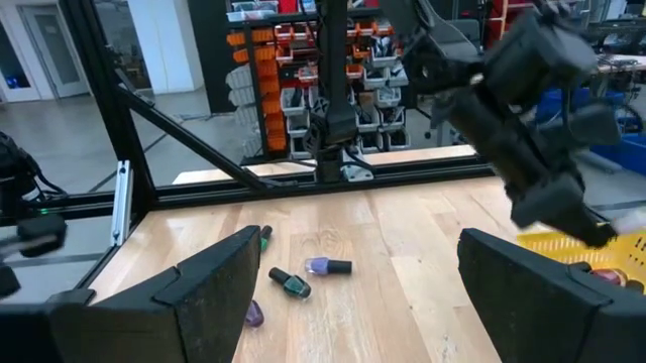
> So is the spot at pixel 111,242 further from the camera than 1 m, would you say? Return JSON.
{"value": false}
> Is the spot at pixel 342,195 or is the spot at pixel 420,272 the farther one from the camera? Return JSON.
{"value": "spot at pixel 342,195"}
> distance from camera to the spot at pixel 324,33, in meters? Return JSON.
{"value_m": 0.499}
